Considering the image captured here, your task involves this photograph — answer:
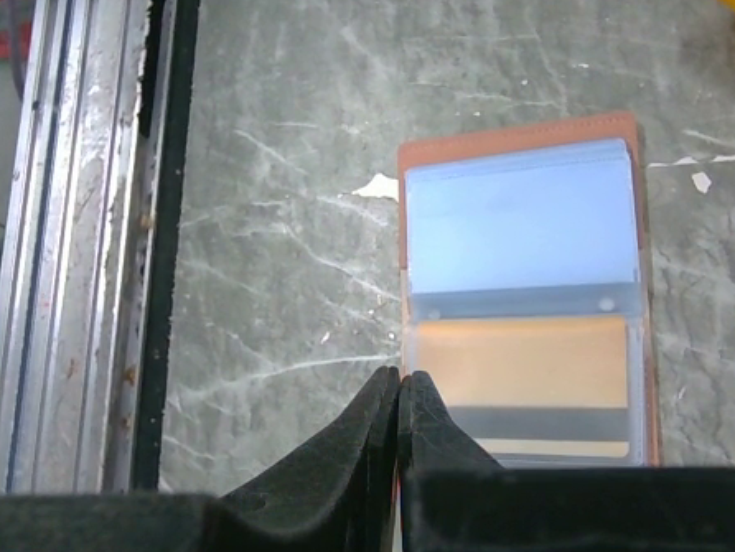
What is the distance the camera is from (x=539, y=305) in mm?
258

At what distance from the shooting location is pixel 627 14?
0.908 feet

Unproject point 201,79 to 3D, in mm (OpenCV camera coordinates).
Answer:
(-89, -106, 365)

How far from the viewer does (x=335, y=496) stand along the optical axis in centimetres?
7.7

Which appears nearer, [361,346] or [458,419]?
[458,419]

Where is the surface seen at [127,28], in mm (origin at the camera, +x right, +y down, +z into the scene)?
(-139, -144, 396)

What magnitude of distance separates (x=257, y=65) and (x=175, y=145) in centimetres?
6.4

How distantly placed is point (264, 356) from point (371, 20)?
6.88 inches

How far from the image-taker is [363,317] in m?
0.30

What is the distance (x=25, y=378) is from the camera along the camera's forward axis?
1.224ft

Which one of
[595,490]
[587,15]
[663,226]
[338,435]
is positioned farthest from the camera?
[587,15]

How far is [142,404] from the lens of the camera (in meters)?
0.35

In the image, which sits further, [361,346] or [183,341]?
[183,341]

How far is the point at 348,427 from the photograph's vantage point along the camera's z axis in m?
0.11

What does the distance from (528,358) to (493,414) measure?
0.087 feet

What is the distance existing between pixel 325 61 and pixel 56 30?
189 millimetres

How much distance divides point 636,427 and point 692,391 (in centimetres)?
2.7

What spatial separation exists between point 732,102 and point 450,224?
0.409 feet

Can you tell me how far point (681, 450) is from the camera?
235 mm

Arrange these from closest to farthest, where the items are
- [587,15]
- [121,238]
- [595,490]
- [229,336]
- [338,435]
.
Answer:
[595,490], [338,435], [587,15], [229,336], [121,238]

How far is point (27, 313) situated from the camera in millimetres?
380

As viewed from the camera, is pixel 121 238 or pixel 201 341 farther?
pixel 121 238

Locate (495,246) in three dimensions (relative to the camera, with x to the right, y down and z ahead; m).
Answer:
(0.054, -0.012, 0.269)
